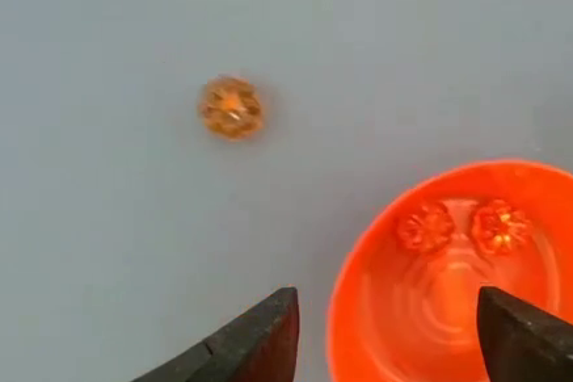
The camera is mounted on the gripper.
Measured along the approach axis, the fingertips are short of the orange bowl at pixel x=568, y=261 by 2.7 inches.
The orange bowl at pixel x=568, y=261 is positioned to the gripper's right.
